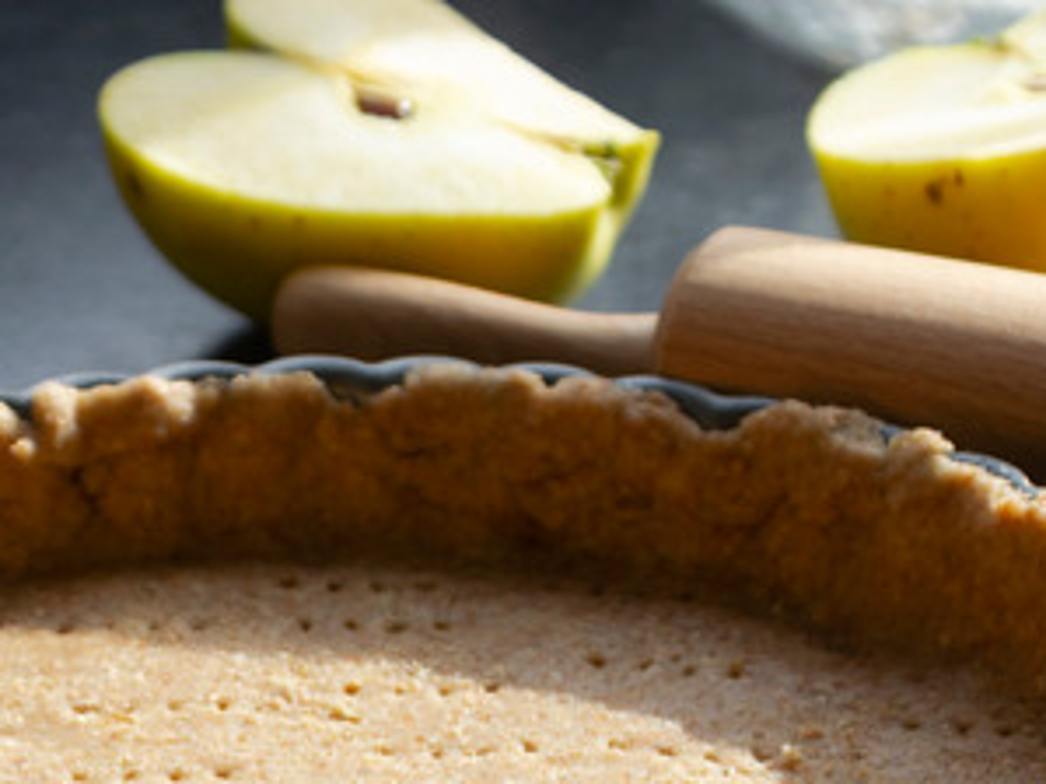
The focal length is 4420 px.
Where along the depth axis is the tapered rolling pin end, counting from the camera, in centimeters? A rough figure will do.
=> Close to 62 cm.
